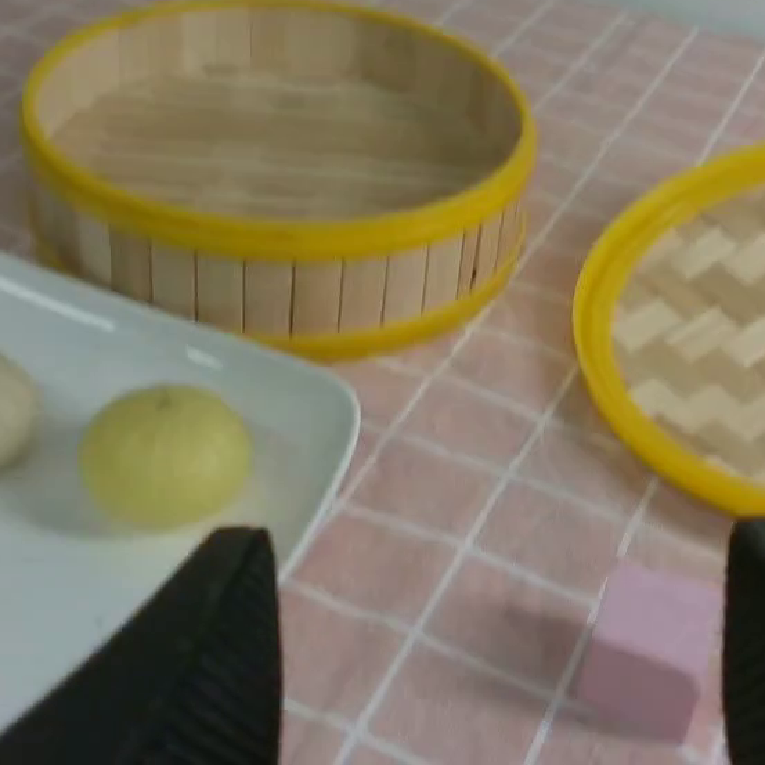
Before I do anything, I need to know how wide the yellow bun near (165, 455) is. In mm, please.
I'd estimate 54mm.

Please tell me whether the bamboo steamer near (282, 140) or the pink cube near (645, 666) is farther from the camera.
The farther one is the bamboo steamer.

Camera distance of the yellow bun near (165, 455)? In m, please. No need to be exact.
Looks like 0.40m.

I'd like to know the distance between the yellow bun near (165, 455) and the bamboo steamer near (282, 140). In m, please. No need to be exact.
That's roughly 0.24m.

